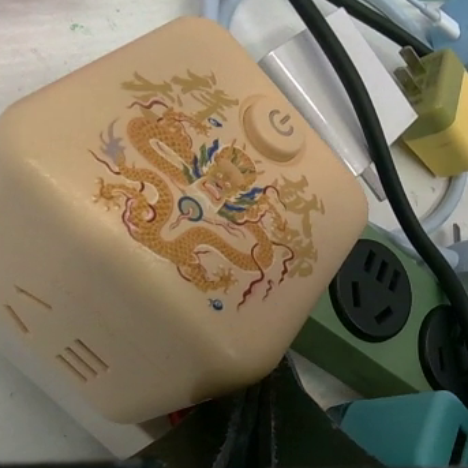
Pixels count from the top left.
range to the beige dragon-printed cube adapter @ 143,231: 8.3 cm.
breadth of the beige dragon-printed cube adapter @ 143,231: 8.2 cm.
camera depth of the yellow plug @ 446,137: 23.5 cm.
